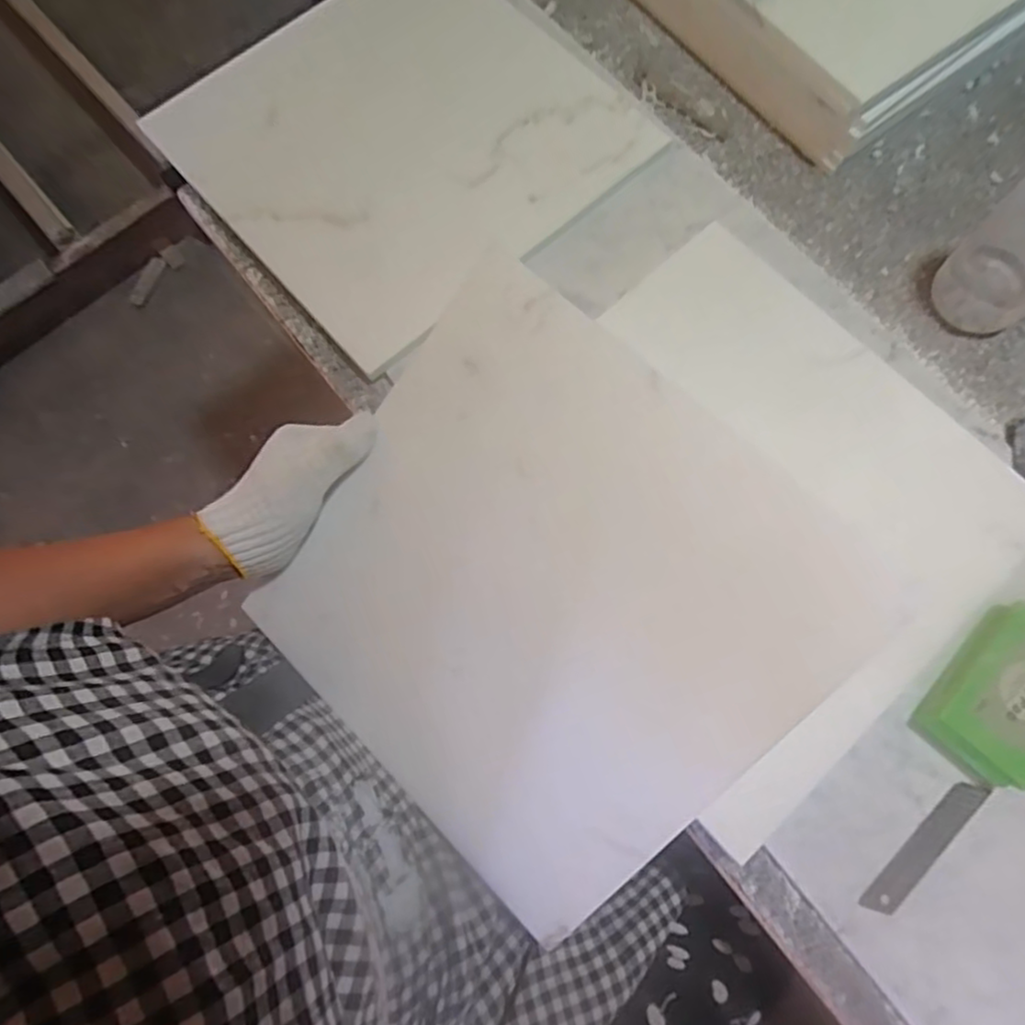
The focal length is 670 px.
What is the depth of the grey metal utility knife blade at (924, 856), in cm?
39.4
